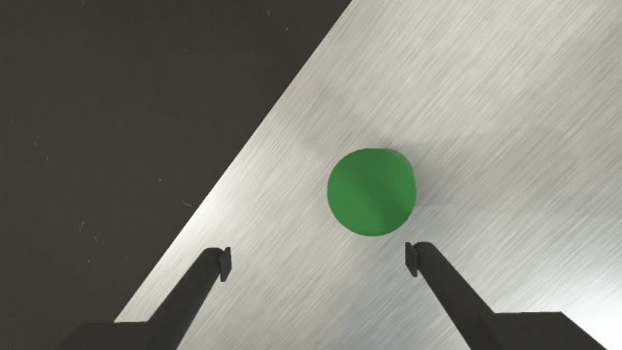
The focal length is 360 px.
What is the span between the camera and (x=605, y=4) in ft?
0.708

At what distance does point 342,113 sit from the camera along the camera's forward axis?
0.863 ft

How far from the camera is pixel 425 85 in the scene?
0.808 ft

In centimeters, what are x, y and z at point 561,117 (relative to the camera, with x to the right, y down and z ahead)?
(15.8, -3.6, 22.6)

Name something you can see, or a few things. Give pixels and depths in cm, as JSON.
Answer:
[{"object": "cylinder", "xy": [372, 191], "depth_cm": 17.7}]

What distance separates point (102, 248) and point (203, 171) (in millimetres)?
130

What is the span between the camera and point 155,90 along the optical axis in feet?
1.001

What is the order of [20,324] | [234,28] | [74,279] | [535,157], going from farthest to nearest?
[20,324] → [74,279] → [234,28] → [535,157]

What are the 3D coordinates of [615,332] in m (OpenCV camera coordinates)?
(0.192, 0.099, 0.226)

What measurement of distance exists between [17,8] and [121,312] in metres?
0.303

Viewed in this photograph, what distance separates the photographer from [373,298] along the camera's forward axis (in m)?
0.267

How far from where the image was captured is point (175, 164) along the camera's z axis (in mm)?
305

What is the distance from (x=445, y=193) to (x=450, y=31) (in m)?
0.109

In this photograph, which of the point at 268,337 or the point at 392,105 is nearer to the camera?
the point at 392,105

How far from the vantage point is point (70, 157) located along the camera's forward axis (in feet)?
1.099

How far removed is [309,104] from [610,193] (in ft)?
0.667

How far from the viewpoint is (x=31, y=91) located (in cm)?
34.2

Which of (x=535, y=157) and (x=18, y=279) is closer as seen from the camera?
(x=535, y=157)
